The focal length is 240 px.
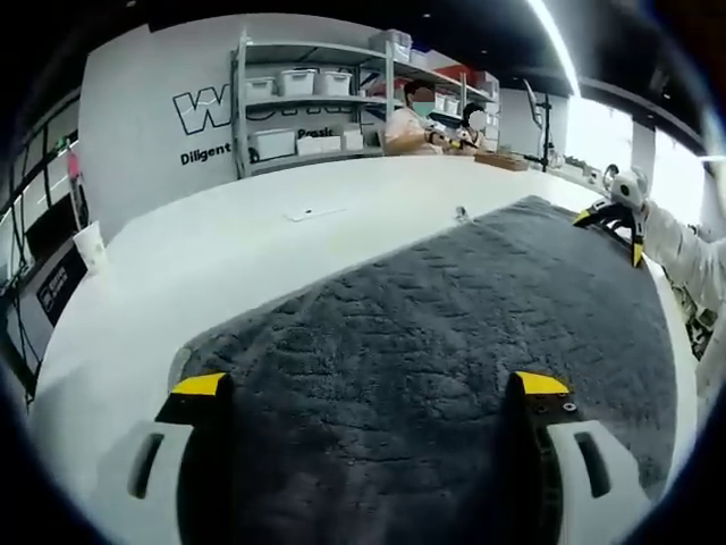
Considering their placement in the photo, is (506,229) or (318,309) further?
(506,229)

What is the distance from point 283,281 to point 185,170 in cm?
245.0

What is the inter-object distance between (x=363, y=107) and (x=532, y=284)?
3.121 m

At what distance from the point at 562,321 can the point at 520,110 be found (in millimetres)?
5953

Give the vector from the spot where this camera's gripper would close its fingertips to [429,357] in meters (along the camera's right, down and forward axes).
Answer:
(0.037, -0.004, 0.001)

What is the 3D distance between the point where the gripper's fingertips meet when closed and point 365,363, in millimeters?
3

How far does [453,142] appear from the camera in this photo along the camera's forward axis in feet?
4.262

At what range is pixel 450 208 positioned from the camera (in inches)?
14.07

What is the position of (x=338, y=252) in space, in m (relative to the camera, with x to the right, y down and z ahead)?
(-0.029, -0.020, 0.233)

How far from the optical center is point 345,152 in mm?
2215

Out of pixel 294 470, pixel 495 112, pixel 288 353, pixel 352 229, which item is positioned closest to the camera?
pixel 294 470

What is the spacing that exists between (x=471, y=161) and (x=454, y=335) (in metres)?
1.272

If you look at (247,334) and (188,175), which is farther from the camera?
(188,175)

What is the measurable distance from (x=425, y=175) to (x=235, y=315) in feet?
2.024

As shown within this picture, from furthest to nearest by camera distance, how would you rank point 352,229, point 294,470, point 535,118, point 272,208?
point 535,118 → point 272,208 → point 352,229 → point 294,470

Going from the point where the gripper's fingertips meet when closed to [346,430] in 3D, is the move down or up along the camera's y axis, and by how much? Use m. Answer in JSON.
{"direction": "down", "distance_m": 0.020}

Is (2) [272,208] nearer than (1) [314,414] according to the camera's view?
No

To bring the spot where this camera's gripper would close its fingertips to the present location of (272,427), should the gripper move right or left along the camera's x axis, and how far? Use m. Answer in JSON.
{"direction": "left", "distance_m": 0.041}

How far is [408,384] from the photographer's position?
111mm

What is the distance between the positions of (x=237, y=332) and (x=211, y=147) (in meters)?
2.499

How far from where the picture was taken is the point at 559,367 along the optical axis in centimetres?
10.6

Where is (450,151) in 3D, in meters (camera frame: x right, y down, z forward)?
(0.535, -0.781, 1.340)

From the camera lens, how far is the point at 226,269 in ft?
0.693

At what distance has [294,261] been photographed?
0.722ft

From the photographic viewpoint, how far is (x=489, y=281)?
7.34 inches

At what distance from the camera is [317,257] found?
226mm

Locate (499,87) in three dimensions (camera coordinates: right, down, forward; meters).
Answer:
(3.054, -4.276, 3.663)
